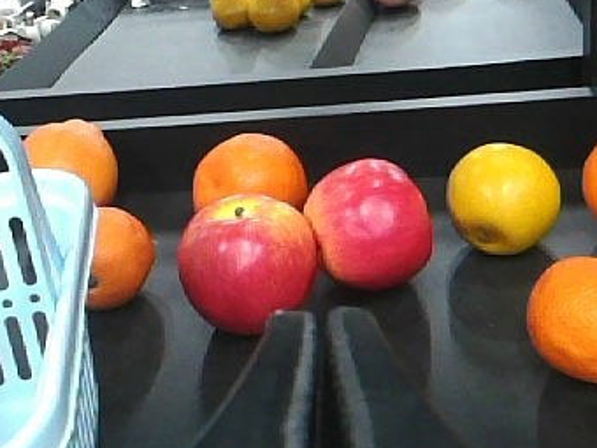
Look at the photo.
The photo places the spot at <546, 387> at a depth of 534 mm.
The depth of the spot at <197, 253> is 589 mm.
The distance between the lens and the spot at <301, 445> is 87 mm.
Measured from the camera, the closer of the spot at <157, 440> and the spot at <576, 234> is the spot at <157, 440>.
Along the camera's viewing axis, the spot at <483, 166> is 642 mm out.
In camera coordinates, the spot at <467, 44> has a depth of 1127 mm.
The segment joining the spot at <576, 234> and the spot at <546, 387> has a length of 186 mm.
